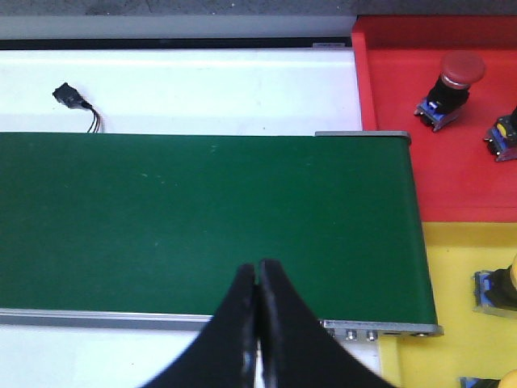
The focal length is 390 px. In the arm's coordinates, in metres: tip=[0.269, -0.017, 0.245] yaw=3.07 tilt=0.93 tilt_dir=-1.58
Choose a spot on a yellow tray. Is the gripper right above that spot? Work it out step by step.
Yellow tray: at (478, 343)
Spot straight below the gripper: (287, 370)
Error right in the image: about 0.147 m
Error up in the image: about 0.022 m
Image right, in the arm's axes = (cos(yaw), sin(yaw)) = (cos(3.07), sin(3.07)) = (-0.997, 0.072)
Image up, in the arm's axes = (-sin(yaw), cos(yaw)) = (-0.072, -0.997)
Move = error right * image right + error up * image up = 0.147 * (-0.997, 0.072) + 0.022 * (-0.072, -0.997) = (-0.148, -0.011) m
New position = tip + move = (0.269, -0.017) + (-0.148, -0.011) = (0.121, -0.028) m
Distance to move = sqrt((-0.148)^2 + (-0.011)^2) = 0.148 m
Lined up (within 0.02 m)? 0.148 >= 0.02, so no
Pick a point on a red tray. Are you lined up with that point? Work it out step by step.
Red tray: at (462, 186)
Spot straight below the gripper: (287, 370)
Error right in the image: about 0.172 m
Error up in the image: about 0.159 m
Image right, in the arm's axes = (cos(yaw), sin(yaw)) = (cos(3.07), sin(3.07)) = (-0.997, 0.072)
Image up, in the arm's axes = (-sin(yaw), cos(yaw)) = (-0.072, -0.997)
Move = error right * image right + error up * image up = 0.172 * (-0.997, 0.072) + 0.159 * (-0.072, -0.997) = (-0.183, -0.146) m
New position = tip + move = (0.269, -0.017) + (-0.183, -0.146) = (0.086, -0.163) m
Distance to move = sqrt((-0.183)^2 + (-0.146)^2) = 0.234 m
Lined up (within 0.02 m)? 0.234 >= 0.02, so no
